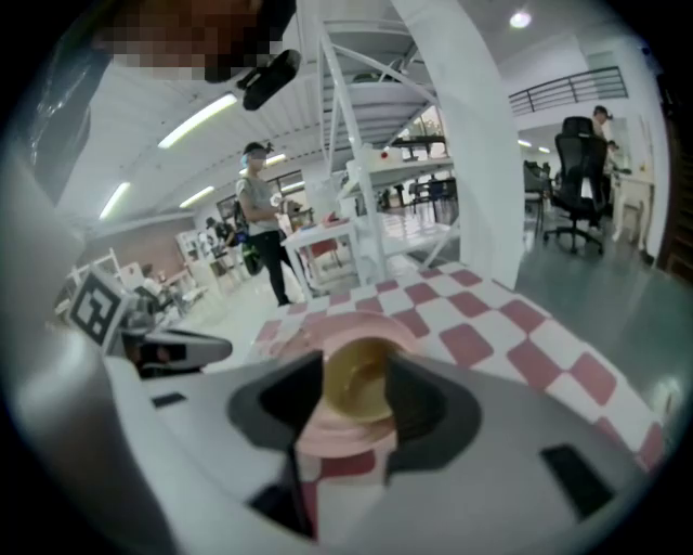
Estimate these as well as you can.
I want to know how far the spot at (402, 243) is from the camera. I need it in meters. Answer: About 0.918 m.
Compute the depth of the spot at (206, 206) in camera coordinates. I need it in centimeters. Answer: About 378.7 cm.
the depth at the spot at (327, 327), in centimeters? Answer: That's 32.6 cm.
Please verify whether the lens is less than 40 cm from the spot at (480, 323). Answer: yes
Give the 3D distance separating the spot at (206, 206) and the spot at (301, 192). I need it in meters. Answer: That's roughly 3.086 m.
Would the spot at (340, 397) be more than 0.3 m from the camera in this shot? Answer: no
